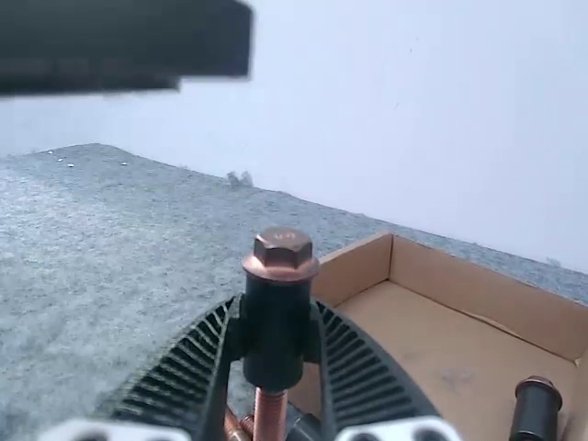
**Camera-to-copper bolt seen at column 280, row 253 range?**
4.2 inches

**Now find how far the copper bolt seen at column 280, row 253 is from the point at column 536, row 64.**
13.8 inches

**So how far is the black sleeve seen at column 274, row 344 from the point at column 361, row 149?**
14.2 inches

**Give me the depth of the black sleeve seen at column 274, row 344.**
4.5 inches

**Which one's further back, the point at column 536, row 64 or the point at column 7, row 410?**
the point at column 536, row 64

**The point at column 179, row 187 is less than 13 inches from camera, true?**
nope

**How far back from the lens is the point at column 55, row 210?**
16.1 inches

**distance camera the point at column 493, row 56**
14.5 inches

